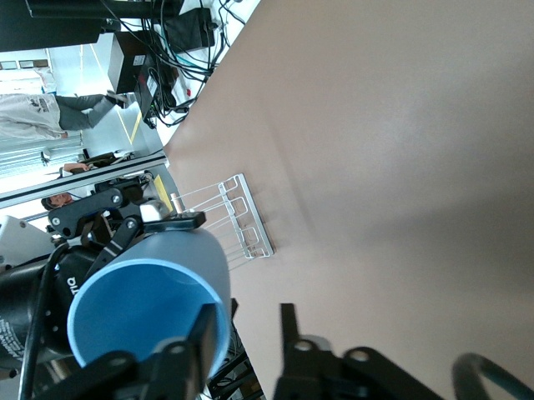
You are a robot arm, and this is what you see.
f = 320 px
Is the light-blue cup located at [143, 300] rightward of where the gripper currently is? no
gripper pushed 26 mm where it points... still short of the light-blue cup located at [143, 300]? yes
